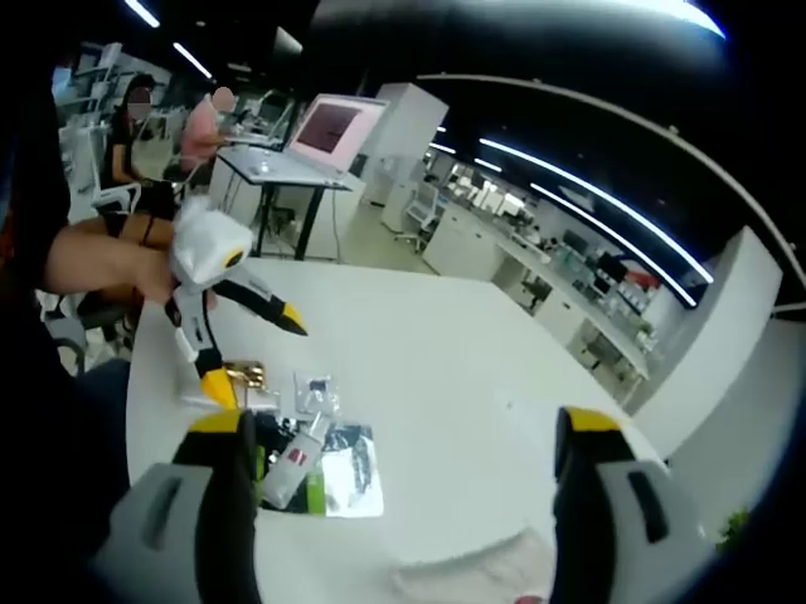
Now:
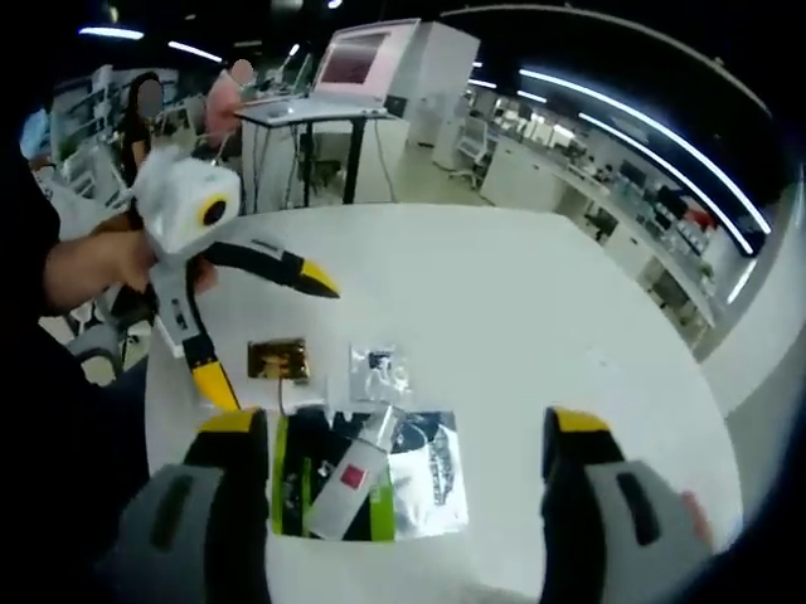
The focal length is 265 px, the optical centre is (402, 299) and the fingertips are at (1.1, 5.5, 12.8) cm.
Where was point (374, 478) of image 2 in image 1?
[311, 465]
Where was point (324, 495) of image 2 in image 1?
[272, 473]
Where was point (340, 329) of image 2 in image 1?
[290, 358]
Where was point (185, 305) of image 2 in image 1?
[202, 323]
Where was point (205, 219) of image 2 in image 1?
[228, 263]
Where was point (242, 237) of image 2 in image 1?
[242, 278]
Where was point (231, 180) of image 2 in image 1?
[248, 237]
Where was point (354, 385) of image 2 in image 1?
[298, 401]
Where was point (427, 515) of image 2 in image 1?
[351, 499]
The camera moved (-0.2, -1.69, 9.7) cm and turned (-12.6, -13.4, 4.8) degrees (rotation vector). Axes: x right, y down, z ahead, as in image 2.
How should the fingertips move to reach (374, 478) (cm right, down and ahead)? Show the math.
Same point in image 1: (311, 465)
Lens distortion: large, but it has little effect on this depth
Corrected for the turn = (311, 465) rotated by (12.6, 13.4, -4.8) degrees = (392, 391)
Shift in y = 391 - 478 = -87 px
Pixels from centre = 391 - 299 = 92 px
Depth = (focal length × move down - pixels from centre × move ahead) / shift = (265 × (-1.69) - 92 × 9.7) / (-87) = (-447.85 - 892.4) / (-87) = -1340.25 / (-87) = 15.4 cm
Right of the camera ≈ -1.9 cm
Down from the camera ≈ 12.6 cm
From the fingertips = (right, down, depth) - fingertips = (-1.9, 12.6, 15.4) - (1.1, 5.5, 12.8) = (-3.0, 7.1, 2.6) cm
Between the fingers? no
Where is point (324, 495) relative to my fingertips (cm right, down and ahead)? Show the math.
Same point in image 1: (272, 473)
Lens distortion: large, but it has little effect on this depth
Corrected for the turn = (272, 473) rotated by (12.6, 13.4, -4.8) degrees = (361, 396)
Shift in y = 396 - 495 = -99 px
Pixels from centre = 396 - 299 = 97 px
Depth = (focal length × move down - pixels from centre × move ahead) / shift = (265 × (-1.69) - 97 × 9.7) / (-99) = (-447.85 - 940.9) / (-99) = -1388.75 / (-99) = 14.0 cm
Right of the camera ≈ -5.4 cm
Down from the camera ≈ 13.6 cm
From the fingertips = (right, down, depth) - fingertips = (-5.4, 13.6, 14.0) - (1.1, 5.5, 12.8) = (-6.5, 8.1, 1.2) cm
Between the fingers? no
